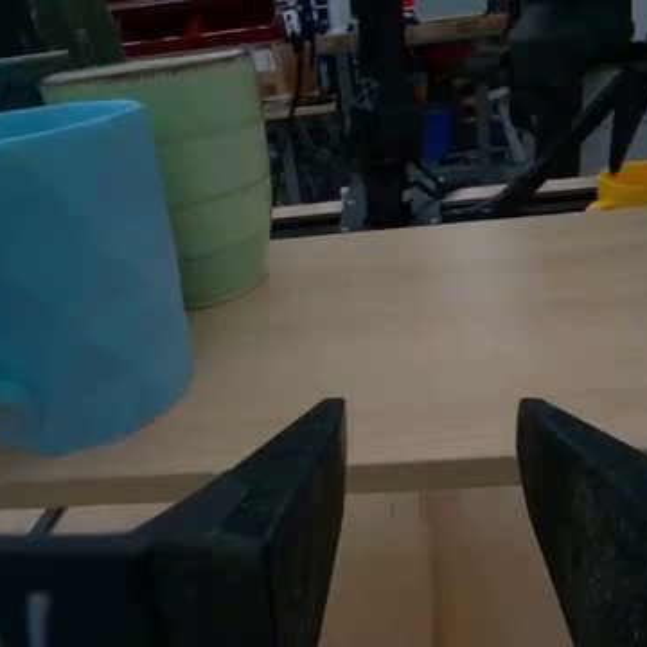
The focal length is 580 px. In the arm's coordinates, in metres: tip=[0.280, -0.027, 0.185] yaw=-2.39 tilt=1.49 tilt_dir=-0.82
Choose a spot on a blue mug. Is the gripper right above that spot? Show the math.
Blue mug: at (45, 270)
Going straight down, the gripper lands at: (452, 600)
Offset right in the picture ≈ -0.103 m
Offset up in the picture ≈ 0.059 m
Picture right, in the arm's axes = (cos(yaw), sin(yaw)) = (cos(-2.39), sin(-2.39)) = (-0.731, -0.683)
Picture up, in the arm's axes = (-sin(yaw), cos(yaw)) = (0.683, -0.731)
Move = offset right × picture right + offset up × picture up = -0.103 × (-0.731, -0.683) + 0.059 × (0.683, -0.731) = (0.116, 0.027) m
Target = tip + move = (0.280, -0.027) + (0.116, 0.027) = (0.396, 0.000) m
Length of the move = √(0.116² + 0.027²) = 0.119 m
Lined up (within 0.02 m)? 0.119 ≥ 0.02, so no
